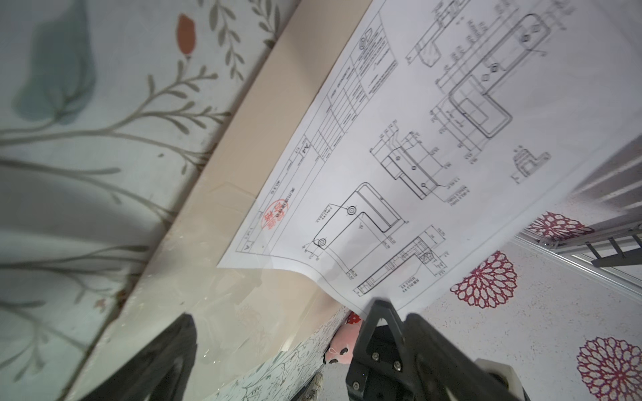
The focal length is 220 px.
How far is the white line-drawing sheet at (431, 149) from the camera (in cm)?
15.1
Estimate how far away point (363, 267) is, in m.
0.21
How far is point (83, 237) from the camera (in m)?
0.07
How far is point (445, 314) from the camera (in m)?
0.77
